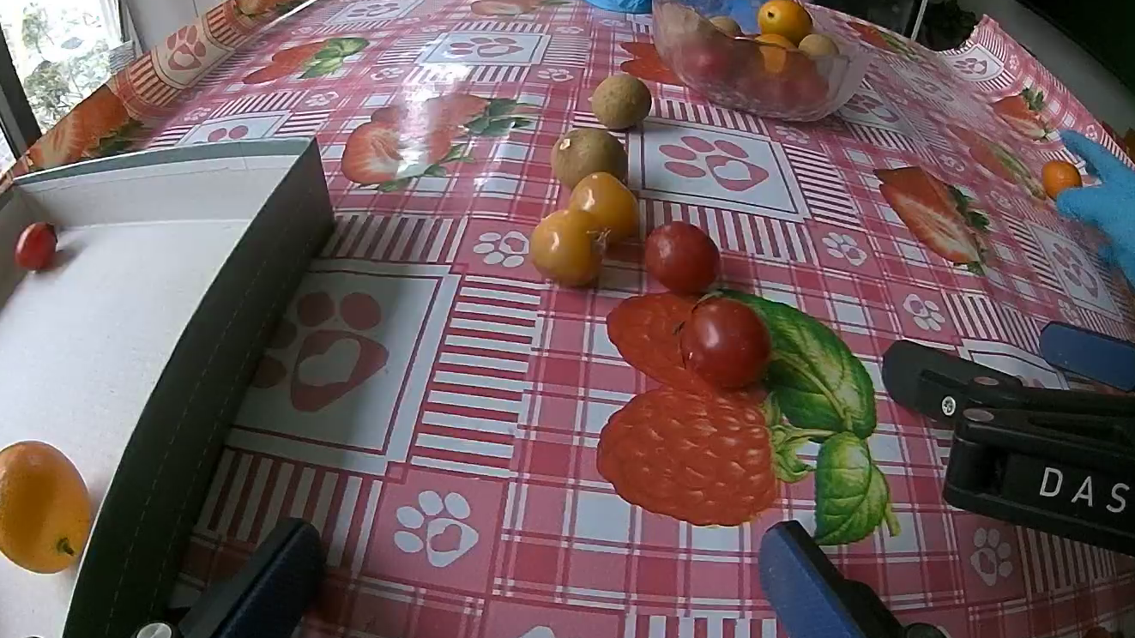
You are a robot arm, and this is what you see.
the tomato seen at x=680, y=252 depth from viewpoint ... 149 mm
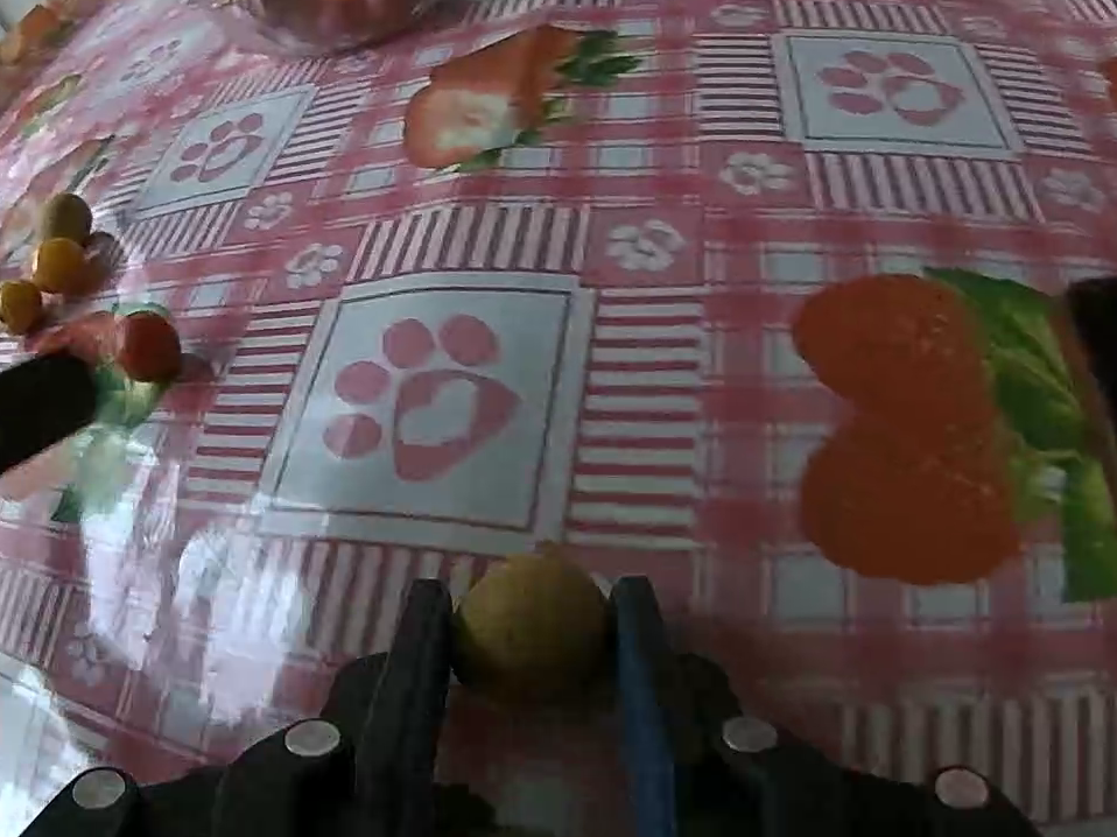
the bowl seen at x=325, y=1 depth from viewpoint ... 243 mm
